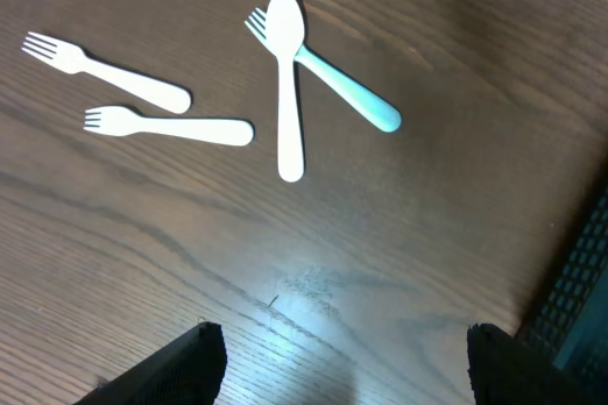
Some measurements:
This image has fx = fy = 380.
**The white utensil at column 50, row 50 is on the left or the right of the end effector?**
Left.

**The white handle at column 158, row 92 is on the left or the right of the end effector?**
Left.

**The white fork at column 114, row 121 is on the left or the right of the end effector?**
Left.

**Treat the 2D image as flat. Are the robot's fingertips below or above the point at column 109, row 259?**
Below.

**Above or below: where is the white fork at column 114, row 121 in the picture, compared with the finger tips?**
Above.

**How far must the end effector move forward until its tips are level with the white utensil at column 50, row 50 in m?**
0.307 m.

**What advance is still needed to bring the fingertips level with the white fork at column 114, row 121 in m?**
0.275 m.

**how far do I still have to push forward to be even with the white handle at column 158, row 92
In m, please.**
0.283 m.

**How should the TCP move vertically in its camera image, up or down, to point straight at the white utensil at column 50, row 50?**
Up.

